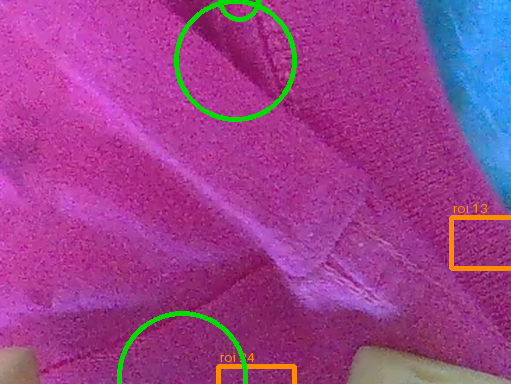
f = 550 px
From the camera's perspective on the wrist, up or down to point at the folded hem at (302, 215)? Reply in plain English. The answer is up.
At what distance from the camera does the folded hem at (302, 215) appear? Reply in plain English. Roughly 0.083 metres from the viewpoint.
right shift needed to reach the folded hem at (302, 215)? Yep
